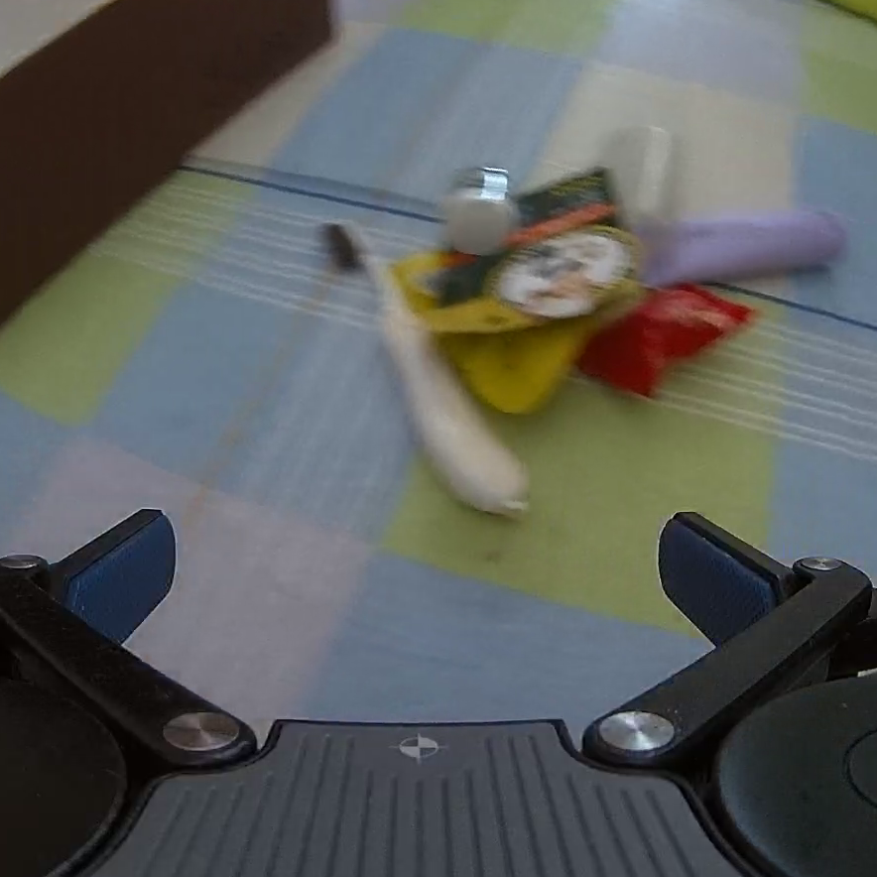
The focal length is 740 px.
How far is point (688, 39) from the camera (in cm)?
49.5
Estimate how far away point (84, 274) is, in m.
0.367
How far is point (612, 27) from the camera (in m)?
0.504
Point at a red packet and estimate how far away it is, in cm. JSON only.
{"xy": [676, 322], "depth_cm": 31.1}
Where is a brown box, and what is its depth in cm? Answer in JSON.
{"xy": [25, 90], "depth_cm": 29.8}
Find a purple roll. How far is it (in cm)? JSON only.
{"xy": [692, 251], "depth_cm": 35.1}
